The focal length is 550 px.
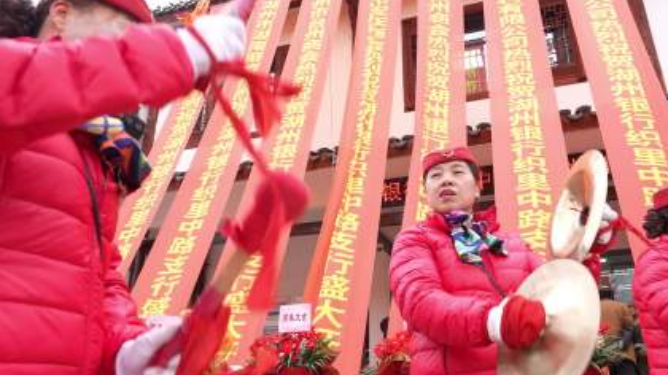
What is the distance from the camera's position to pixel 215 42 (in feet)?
3.15

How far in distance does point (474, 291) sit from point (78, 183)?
1.35 metres

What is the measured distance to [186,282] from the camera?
16.0 ft

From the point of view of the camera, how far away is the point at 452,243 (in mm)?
2067

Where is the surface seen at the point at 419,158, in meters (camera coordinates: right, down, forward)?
(0.78, -0.27, 4.89)

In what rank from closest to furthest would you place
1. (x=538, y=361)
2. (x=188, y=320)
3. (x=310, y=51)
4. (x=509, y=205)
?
(x=188, y=320) → (x=538, y=361) → (x=509, y=205) → (x=310, y=51)

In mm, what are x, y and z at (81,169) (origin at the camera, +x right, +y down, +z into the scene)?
(-526, -40, 1175)

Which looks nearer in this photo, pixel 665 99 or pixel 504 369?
pixel 504 369

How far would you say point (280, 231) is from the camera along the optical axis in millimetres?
938

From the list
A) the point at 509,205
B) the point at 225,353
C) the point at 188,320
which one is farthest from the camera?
the point at 509,205

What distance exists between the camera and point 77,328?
3.60 ft

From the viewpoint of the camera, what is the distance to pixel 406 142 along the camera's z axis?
5.64m

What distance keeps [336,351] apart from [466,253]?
206cm

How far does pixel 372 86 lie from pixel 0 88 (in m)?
5.17

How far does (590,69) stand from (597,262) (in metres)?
3.16

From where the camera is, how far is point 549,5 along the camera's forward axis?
6.95 meters

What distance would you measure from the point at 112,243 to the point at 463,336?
1032 mm

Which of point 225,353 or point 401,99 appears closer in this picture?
point 225,353

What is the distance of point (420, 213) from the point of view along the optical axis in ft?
14.8

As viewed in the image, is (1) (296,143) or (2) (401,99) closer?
(1) (296,143)

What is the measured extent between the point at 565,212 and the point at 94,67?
1779mm

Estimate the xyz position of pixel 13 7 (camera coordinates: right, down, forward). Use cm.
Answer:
(-75, -42, 130)

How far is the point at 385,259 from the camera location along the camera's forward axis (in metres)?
7.55
